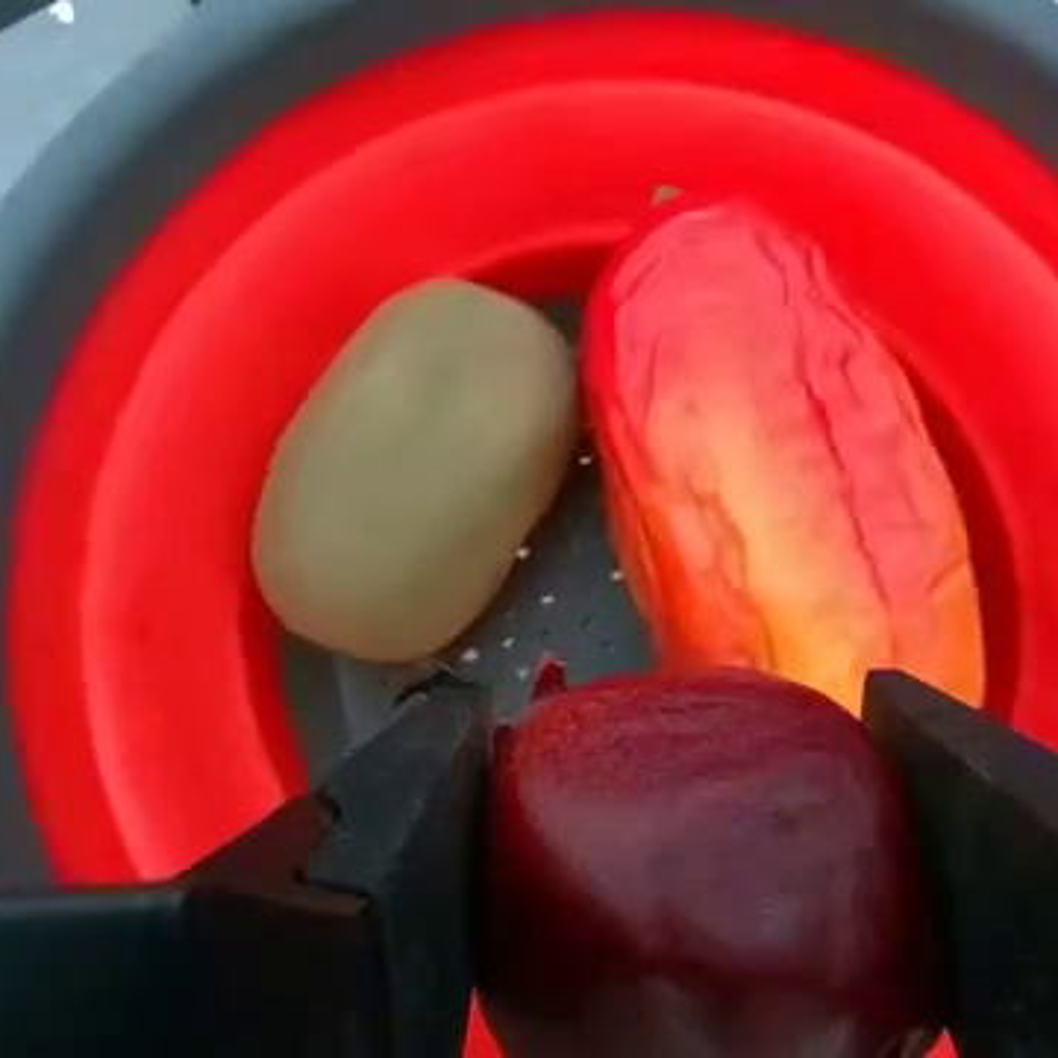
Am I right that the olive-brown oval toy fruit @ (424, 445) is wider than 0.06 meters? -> no
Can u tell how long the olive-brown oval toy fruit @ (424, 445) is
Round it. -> 0.07 meters
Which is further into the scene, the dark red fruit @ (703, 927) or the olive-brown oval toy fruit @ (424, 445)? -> the olive-brown oval toy fruit
